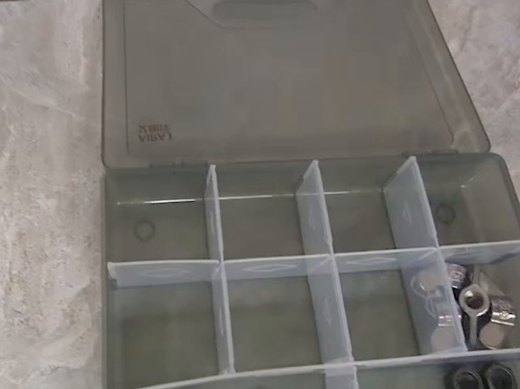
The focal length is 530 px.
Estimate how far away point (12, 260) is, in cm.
38.3
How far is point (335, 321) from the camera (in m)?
0.340
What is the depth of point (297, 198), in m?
0.414
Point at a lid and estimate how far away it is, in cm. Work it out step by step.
Pixel: (250, 64)
Opposite edges: (104, 69), (454, 66)
Span in the image = sqrt((454 - 104)^2 + (69 - 66)^2) = 350 px
True span ≈ 31.5 cm
Distance from the camera = focal length * true span / span in the image = 530 * 31.5 / 350 = 47.7 cm
